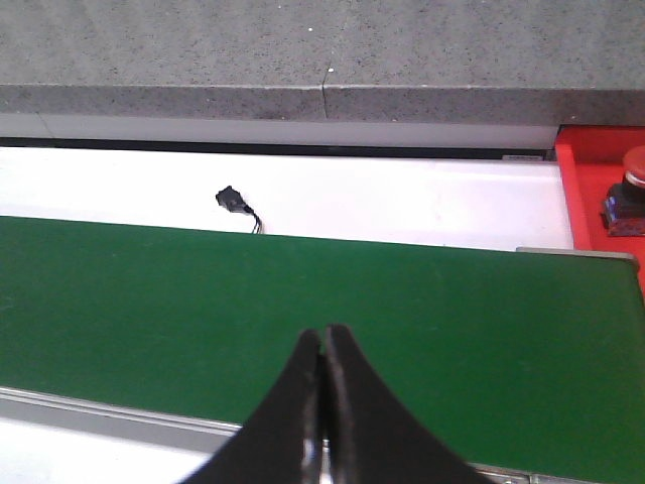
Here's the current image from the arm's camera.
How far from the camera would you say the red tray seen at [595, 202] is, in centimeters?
45.8 cm.
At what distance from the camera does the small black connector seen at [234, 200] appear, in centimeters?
51.0 cm.
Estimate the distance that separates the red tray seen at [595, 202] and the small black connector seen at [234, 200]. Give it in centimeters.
34.4 cm.
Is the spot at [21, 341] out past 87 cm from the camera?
No.
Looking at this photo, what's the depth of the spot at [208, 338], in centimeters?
34.1 cm.
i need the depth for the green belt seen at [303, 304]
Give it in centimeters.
35.0 cm.
